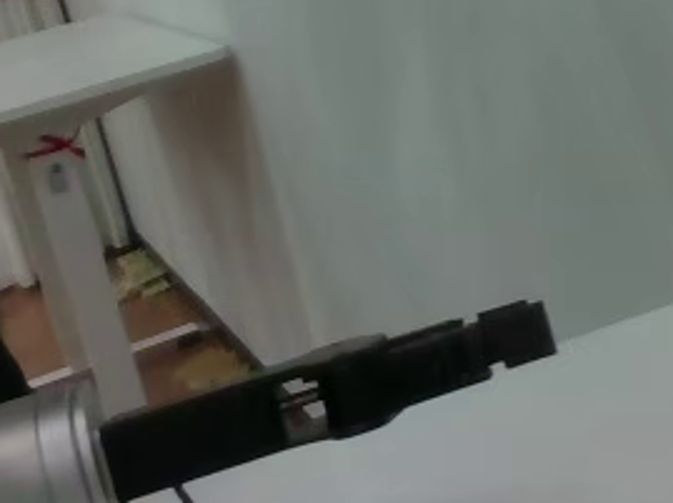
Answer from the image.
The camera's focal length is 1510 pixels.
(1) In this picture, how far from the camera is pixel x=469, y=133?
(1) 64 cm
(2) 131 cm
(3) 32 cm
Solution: 2
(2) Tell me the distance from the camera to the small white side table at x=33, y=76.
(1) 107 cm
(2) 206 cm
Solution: 2
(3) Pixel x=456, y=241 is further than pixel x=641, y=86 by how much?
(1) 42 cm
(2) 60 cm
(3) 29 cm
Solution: 1
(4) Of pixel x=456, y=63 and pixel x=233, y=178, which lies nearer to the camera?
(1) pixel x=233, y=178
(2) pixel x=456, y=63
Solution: 2
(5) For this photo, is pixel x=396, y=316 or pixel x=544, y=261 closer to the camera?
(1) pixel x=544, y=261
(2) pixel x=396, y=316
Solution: 1
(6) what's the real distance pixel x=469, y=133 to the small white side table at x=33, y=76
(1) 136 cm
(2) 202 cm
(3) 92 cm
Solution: 3
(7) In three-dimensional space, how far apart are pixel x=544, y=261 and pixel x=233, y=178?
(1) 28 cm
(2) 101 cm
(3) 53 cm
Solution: 2
